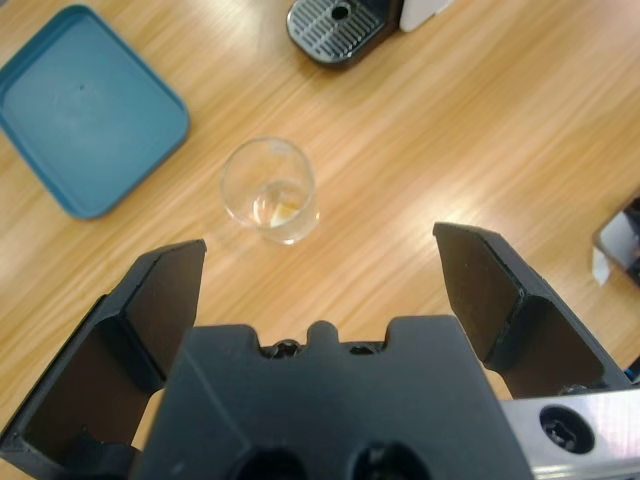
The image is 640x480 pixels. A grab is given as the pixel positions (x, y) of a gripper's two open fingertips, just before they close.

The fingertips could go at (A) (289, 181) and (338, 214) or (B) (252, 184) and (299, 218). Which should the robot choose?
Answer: A

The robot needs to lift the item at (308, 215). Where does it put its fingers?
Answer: [[277, 208], [314, 243]]

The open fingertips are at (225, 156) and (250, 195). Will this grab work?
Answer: Yes

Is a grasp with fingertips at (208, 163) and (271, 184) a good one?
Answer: Yes

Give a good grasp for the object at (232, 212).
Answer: [[245, 134], [267, 187]]

